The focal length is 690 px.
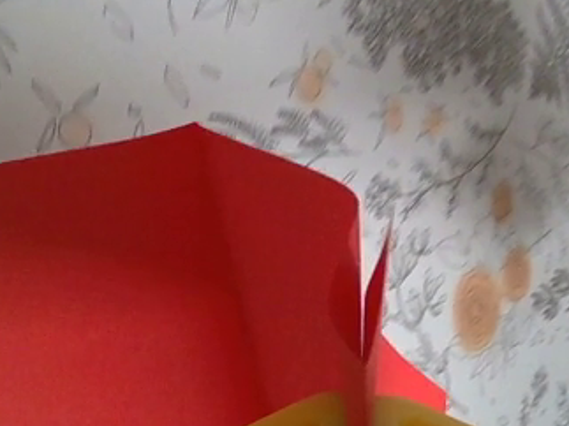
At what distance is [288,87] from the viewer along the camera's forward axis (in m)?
0.237

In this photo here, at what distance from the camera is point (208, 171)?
20.8 cm

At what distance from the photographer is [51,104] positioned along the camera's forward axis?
0.182 meters

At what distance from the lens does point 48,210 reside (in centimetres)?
18.1

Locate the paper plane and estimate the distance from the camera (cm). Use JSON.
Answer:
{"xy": [43, 338], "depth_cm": 17.9}

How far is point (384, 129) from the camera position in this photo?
0.272 metres

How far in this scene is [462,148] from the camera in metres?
0.310

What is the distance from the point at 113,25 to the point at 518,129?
229mm

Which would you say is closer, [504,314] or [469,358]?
[469,358]

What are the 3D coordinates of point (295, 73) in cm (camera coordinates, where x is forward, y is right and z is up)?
(23.9, 0.4, 4.9)

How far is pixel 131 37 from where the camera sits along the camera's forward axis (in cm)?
19.7

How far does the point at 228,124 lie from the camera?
0.720 ft

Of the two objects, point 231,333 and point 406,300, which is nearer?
point 231,333

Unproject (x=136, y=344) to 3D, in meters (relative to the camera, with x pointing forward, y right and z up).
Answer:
(0.196, -0.040, -0.036)

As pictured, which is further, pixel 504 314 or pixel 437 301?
pixel 504 314

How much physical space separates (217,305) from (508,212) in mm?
185

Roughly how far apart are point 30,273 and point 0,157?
1.17 inches

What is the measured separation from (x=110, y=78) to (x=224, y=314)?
0.252ft
